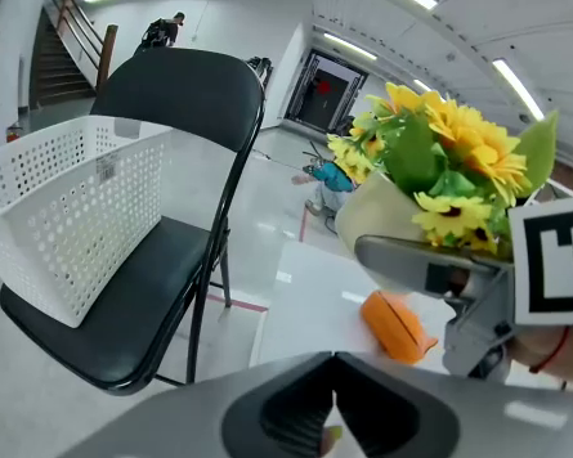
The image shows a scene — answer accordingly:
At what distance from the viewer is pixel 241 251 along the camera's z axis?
1.061m

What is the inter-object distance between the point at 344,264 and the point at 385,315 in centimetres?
20.2

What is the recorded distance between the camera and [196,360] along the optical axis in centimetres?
37.9

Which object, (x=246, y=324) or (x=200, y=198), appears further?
(x=200, y=198)

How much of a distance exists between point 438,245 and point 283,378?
0.132m

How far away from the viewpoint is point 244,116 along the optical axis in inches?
14.07

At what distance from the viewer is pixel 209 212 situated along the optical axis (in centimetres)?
127.0

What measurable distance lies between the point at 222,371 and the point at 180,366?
0.139 meters

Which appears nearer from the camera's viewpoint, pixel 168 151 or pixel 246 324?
pixel 246 324

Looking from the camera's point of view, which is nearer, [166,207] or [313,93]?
[166,207]

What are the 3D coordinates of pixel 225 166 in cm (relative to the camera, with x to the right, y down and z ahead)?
(-61.7, -63.1, 197.3)

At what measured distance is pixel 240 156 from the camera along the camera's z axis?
366mm

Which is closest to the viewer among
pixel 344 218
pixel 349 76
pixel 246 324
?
pixel 344 218

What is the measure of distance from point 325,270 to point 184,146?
241.2 centimetres

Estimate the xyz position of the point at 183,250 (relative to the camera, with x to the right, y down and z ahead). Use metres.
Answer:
(-0.226, 0.041, 0.416)

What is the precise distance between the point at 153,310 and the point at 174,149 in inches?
87.14

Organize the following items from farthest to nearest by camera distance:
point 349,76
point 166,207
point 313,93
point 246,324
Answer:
point 313,93
point 349,76
point 166,207
point 246,324

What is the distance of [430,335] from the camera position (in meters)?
0.346

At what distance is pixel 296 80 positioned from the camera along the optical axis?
16.867 ft

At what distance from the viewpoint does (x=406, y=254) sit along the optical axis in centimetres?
11.7

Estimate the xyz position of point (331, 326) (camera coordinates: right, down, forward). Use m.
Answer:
(0.079, 0.180, 0.323)

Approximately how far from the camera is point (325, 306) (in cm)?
35.8

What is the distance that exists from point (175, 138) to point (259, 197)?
1.662 m
